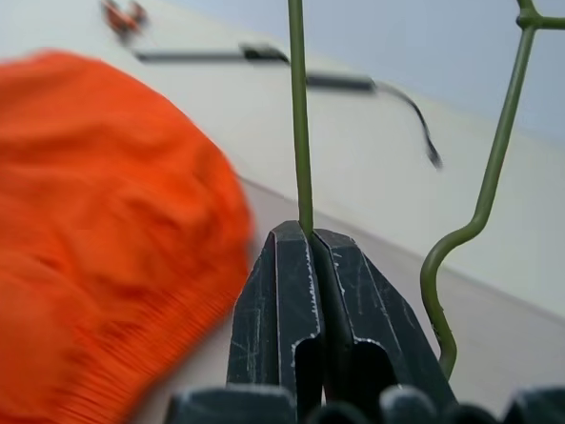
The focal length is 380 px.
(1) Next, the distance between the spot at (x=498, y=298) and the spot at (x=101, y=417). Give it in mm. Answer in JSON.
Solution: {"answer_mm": 265}
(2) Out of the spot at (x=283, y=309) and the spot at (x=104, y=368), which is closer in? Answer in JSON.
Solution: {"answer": "spot at (x=283, y=309)"}
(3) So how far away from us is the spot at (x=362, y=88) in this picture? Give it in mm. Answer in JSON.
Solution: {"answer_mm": 548}
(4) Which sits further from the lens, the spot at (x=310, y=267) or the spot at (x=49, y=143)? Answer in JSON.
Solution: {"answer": "spot at (x=49, y=143)"}
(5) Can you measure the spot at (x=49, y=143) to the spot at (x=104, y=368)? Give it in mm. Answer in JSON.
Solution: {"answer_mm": 171}
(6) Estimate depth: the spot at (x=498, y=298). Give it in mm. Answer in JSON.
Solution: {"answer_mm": 280}
